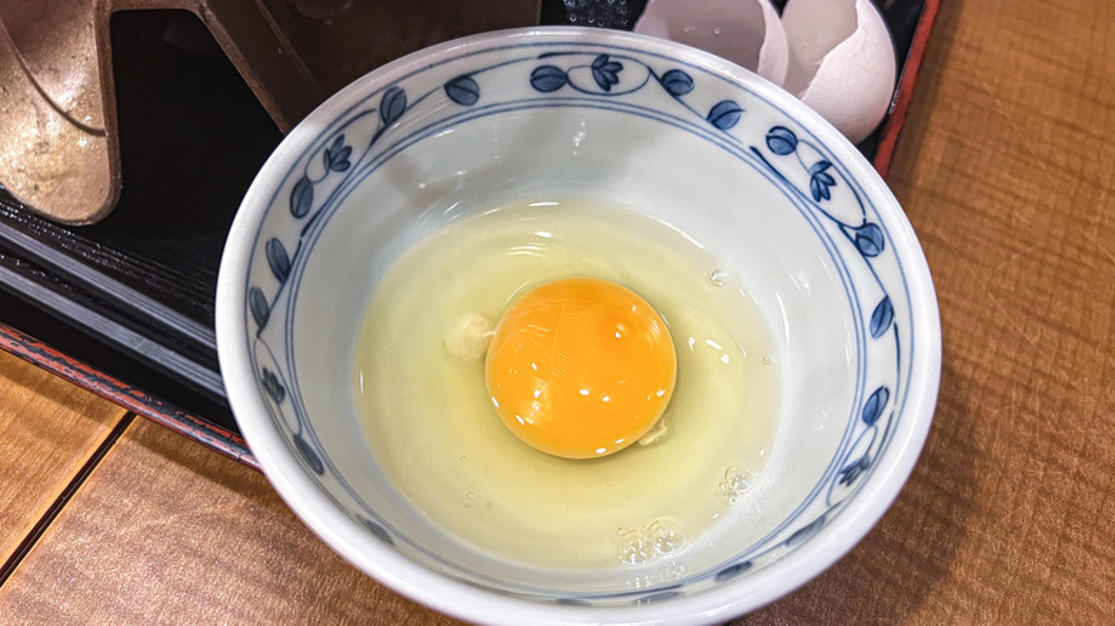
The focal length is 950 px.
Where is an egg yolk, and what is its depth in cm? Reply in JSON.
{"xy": [581, 368], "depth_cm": 18.6}
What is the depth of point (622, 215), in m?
0.21
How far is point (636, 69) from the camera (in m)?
0.18
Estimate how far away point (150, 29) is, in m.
0.22
